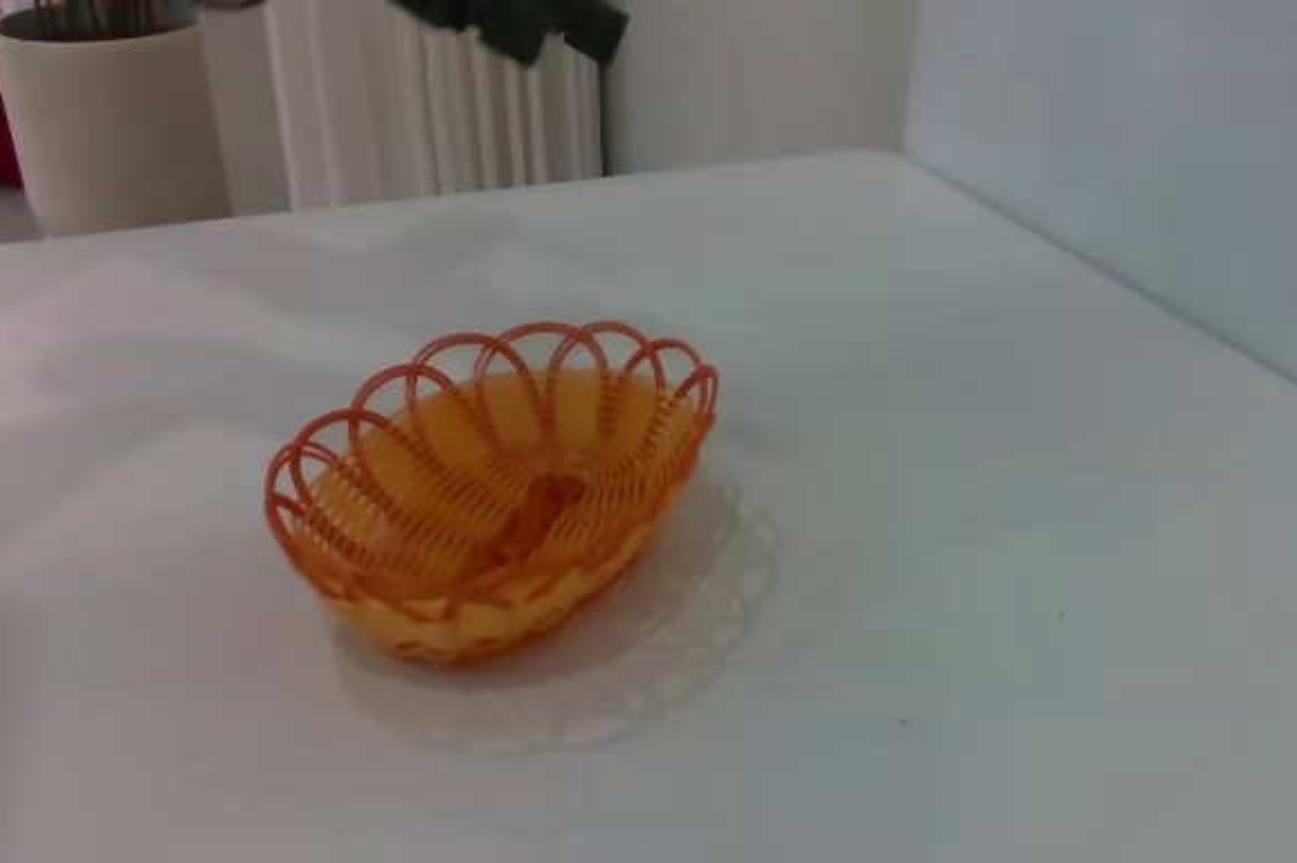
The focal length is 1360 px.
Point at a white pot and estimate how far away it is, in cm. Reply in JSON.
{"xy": [111, 117], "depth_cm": 172.5}
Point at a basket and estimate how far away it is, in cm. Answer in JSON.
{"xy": [455, 515], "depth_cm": 45.4}
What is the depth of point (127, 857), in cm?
33.7
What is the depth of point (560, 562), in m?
0.388
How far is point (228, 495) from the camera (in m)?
0.485
